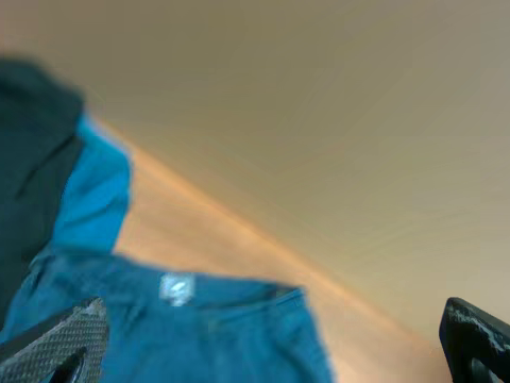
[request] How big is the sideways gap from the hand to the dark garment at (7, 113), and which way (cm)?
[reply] left by 30.5 centimeters
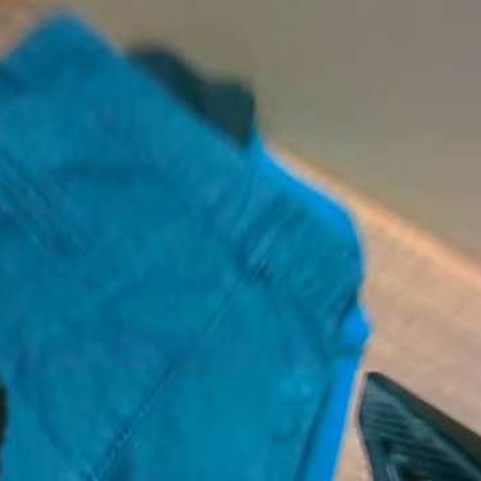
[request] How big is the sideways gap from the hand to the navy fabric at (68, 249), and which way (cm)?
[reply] left by 6.0 centimeters
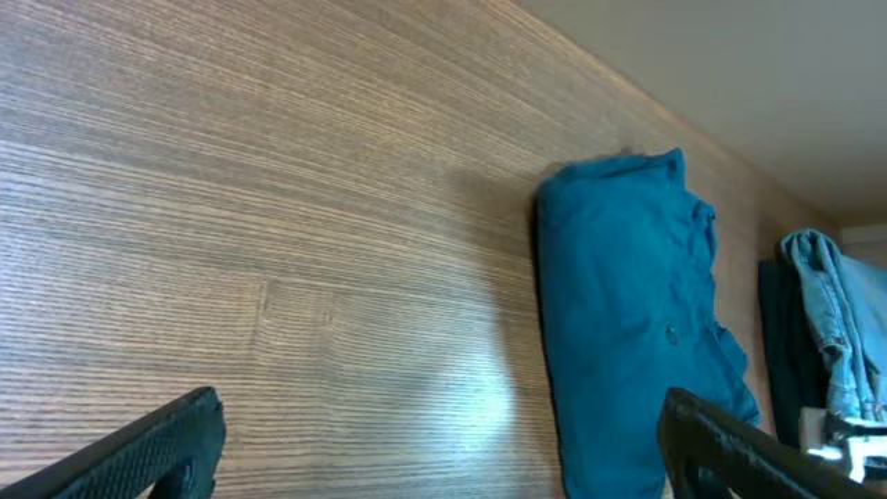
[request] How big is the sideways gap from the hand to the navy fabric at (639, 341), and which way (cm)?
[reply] right by 13.4 centimeters
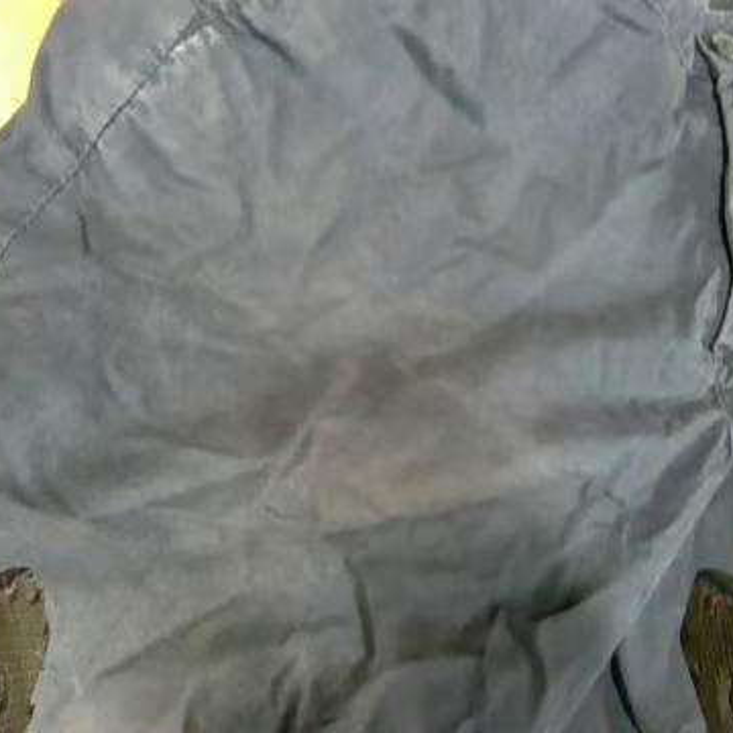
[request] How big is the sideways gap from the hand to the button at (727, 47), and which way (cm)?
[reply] right by 18.3 centimeters
